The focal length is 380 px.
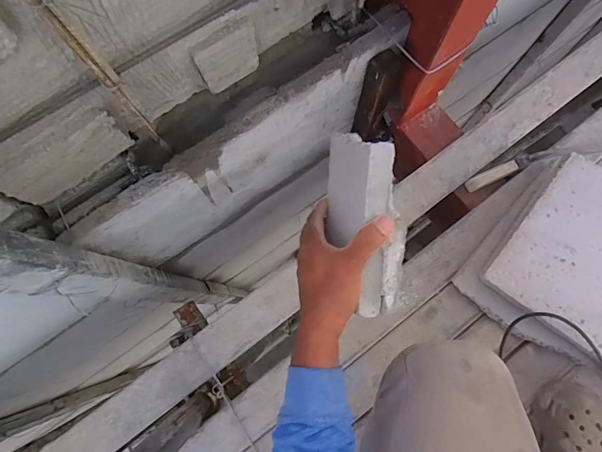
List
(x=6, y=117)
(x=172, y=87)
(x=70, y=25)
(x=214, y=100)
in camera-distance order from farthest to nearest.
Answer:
1. (x=214, y=100)
2. (x=172, y=87)
3. (x=6, y=117)
4. (x=70, y=25)

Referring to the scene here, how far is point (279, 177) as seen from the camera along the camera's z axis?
90.7 cm

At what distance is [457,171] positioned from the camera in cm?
75.3

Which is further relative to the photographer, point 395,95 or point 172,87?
point 395,95

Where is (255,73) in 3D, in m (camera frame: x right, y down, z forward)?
(-0.080, -0.268, 0.663)

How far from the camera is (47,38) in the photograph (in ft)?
1.320

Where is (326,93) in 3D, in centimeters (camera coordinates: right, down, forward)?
(4.6, -24.2, 69.0)

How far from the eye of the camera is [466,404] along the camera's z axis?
389 millimetres

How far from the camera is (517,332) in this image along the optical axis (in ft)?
2.158

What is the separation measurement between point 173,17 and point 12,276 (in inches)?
15.21

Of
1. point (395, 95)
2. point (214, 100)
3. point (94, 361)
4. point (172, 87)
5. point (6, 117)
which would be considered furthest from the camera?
point (94, 361)

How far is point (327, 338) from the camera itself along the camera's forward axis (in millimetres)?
373

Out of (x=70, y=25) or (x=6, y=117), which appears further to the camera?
(x=6, y=117)

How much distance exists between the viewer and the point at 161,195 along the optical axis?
62.9 cm

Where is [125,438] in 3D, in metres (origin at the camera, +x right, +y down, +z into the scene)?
(-0.304, 0.368, 0.654)

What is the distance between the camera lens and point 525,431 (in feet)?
1.290

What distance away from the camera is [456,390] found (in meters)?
0.398

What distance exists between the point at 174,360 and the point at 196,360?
4.0 centimetres

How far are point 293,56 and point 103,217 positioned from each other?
16.91 inches

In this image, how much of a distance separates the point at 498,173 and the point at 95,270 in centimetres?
75.6

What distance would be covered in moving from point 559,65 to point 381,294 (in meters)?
0.757

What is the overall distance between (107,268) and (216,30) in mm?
431
